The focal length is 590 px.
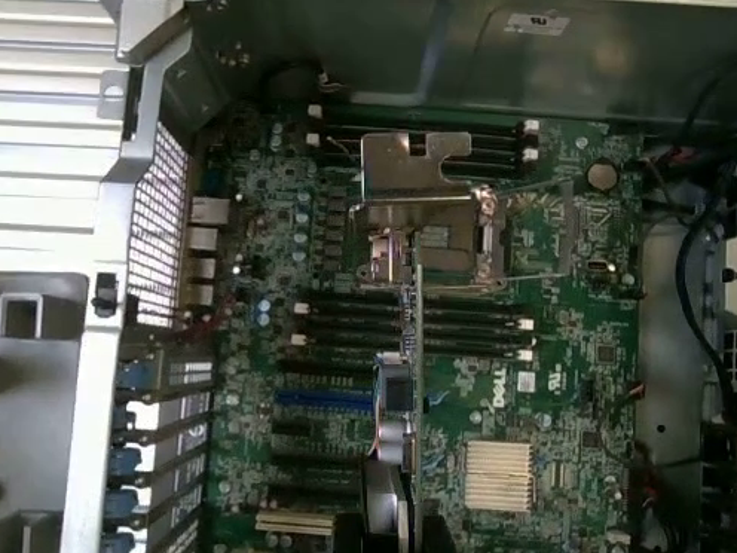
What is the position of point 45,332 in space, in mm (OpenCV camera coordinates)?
(-216, 37, 380)

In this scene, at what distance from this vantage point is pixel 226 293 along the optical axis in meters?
0.40

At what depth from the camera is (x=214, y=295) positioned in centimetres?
39.4

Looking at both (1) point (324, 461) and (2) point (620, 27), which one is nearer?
(2) point (620, 27)

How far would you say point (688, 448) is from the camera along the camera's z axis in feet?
1.30

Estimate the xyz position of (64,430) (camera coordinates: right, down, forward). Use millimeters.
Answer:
(-218, 110, 403)

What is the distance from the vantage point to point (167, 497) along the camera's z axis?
304mm

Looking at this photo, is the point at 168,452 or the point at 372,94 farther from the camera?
the point at 372,94

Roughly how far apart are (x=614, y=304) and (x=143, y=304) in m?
0.30

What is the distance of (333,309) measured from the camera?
398 mm

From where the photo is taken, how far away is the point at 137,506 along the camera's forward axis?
0.27m

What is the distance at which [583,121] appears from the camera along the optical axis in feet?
1.39

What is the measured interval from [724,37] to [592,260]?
150mm

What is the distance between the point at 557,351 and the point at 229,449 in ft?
0.76

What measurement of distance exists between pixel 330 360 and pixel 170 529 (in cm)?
14.5

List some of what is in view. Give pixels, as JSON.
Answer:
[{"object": "gpu", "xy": [398, 394]}]

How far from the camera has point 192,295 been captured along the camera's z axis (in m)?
0.38

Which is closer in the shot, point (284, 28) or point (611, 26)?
point (611, 26)
